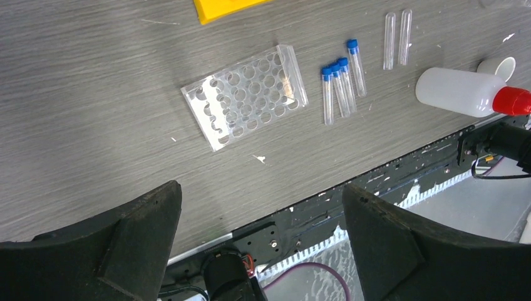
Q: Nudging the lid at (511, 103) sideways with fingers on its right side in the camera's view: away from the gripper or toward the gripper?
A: toward the gripper
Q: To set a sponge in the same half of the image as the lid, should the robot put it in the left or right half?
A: right
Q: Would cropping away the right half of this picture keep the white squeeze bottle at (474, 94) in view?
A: no
